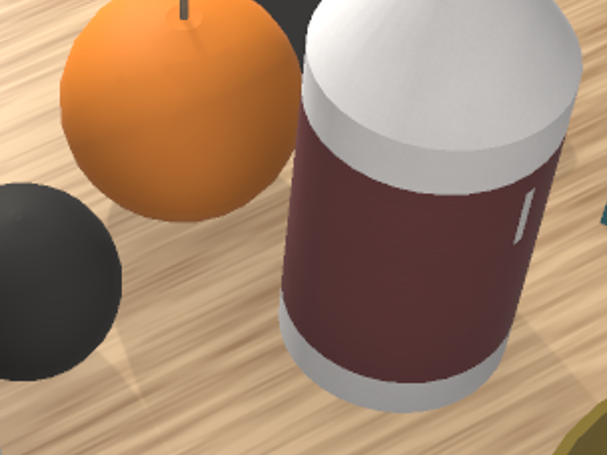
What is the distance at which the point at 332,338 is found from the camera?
1.605 ft

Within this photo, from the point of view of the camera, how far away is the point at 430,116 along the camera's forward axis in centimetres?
41.9

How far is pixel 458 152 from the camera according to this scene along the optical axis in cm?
42.2

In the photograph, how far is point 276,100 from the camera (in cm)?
51.0

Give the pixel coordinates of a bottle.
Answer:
(426, 146)

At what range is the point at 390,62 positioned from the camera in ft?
1.376

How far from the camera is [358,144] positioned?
0.430 metres

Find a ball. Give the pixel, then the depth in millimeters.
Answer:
(38, 278), 464 millimeters
